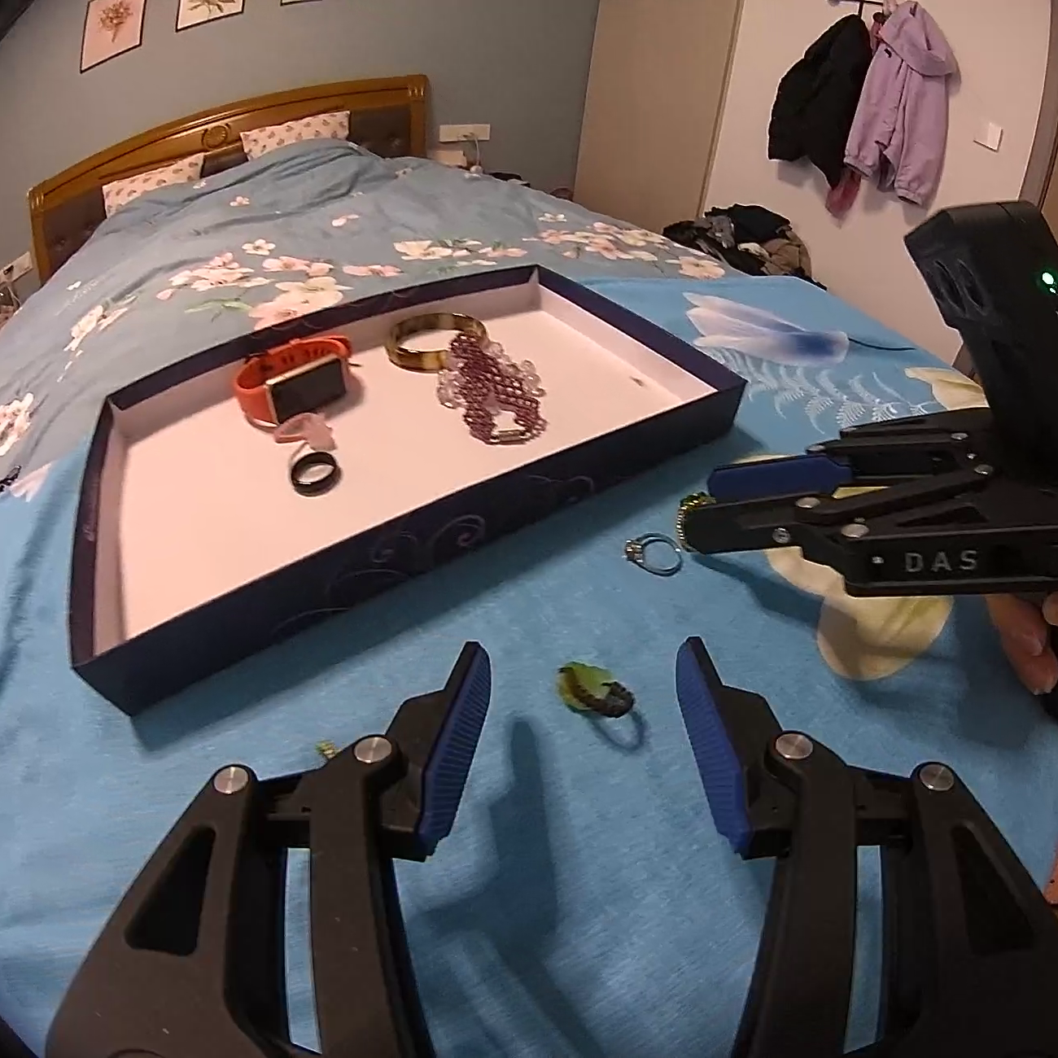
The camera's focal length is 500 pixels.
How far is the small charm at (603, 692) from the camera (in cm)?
14.6
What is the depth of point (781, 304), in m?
0.424
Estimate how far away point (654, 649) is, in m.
0.159
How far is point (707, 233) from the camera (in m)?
1.493
